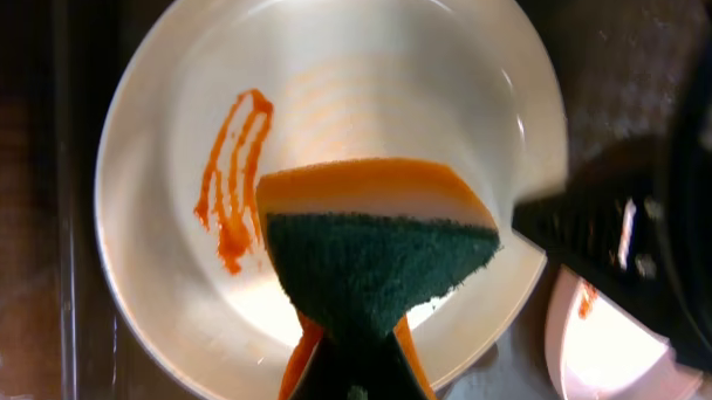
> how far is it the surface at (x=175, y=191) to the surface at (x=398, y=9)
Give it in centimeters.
11.2 centimeters.
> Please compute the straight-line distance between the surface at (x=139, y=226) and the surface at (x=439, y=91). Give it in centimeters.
13.2 centimeters.
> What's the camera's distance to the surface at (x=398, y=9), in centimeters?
15.3 centimeters.
